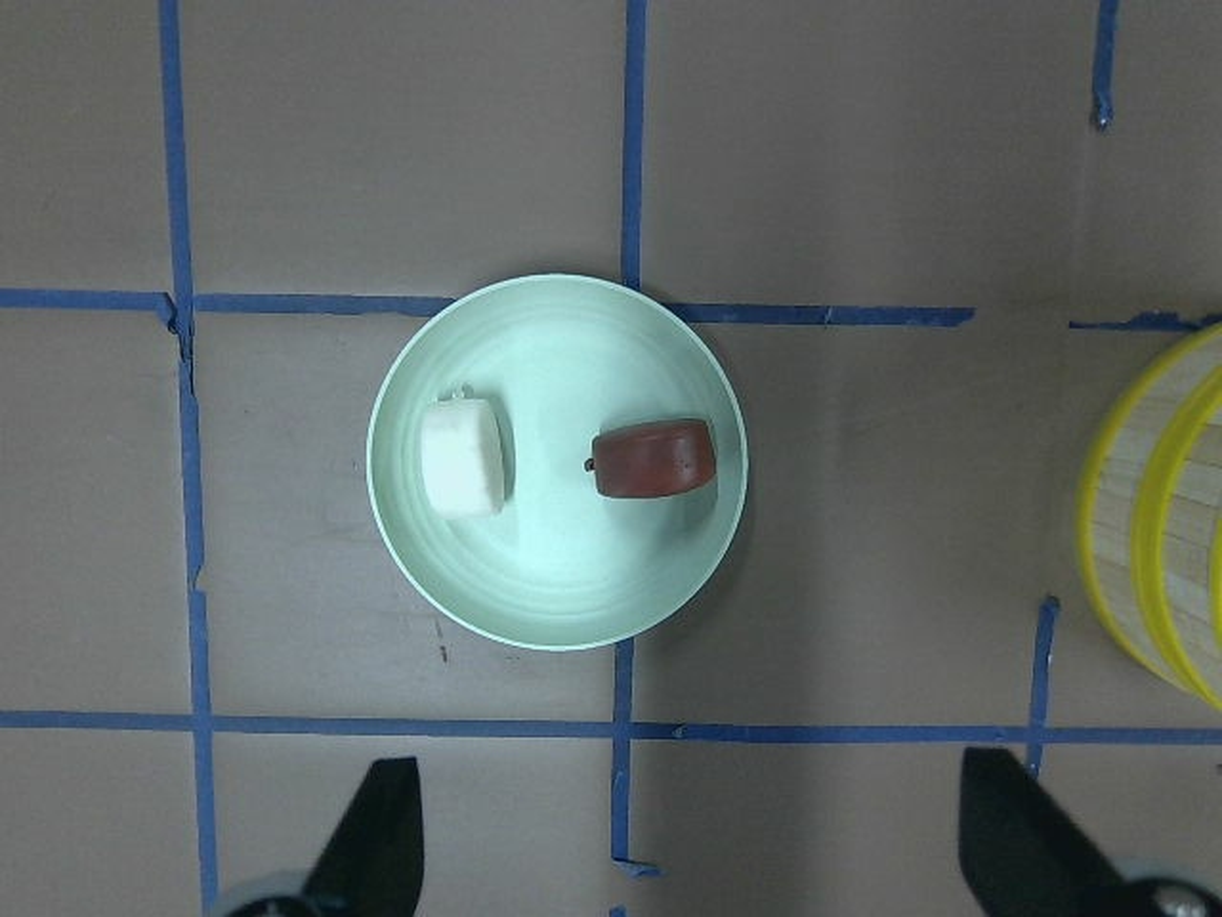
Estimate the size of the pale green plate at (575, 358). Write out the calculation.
Real span ≈ 19.8 cm
Opposite edges: (367, 462), (747, 462)
Apparent span = 747 - 367 = 380 px
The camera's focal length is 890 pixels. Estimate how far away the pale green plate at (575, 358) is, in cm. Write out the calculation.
Depth = focal length × real span / apparent span = 890 × 19.8 / 380 = 46.4 cm
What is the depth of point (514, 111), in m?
0.462
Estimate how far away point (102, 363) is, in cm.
47.8
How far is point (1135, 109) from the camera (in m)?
0.464
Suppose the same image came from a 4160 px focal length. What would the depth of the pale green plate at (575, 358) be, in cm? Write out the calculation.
Depth = focal length × real span / apparent span = 4160 × 19.8 / 380 = 216.8 cm
